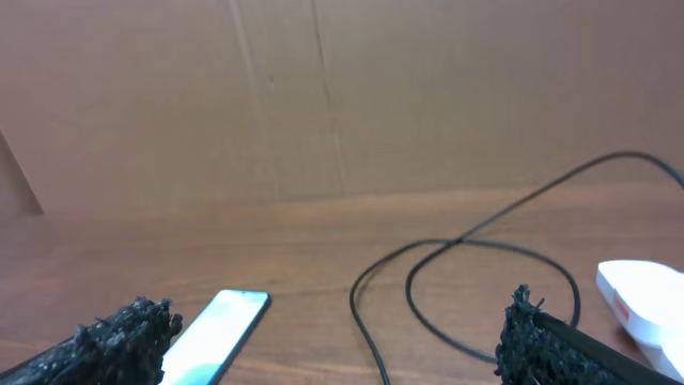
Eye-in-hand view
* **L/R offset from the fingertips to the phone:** 139 mm to the left
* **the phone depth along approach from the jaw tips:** 215 mm
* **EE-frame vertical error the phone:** 225 mm down
